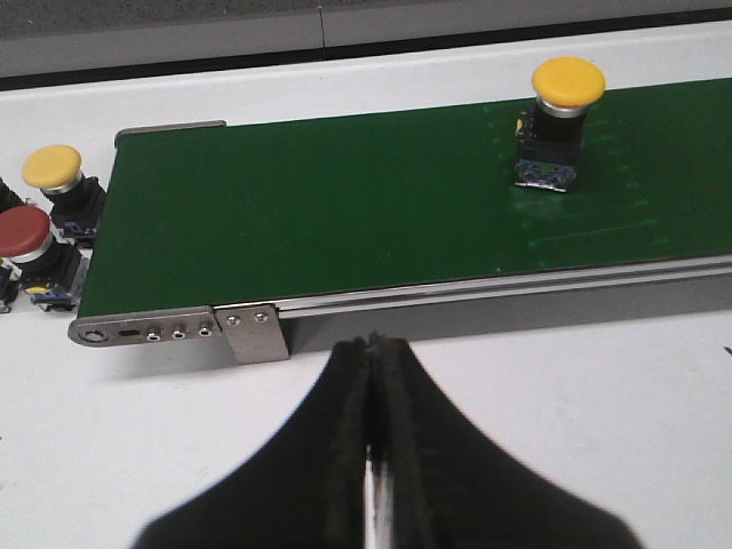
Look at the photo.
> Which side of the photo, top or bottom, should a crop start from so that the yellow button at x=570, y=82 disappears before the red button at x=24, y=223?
top
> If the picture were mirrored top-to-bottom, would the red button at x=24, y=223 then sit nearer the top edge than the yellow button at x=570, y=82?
yes
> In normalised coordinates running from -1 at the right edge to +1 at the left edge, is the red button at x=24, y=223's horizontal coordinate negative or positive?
positive
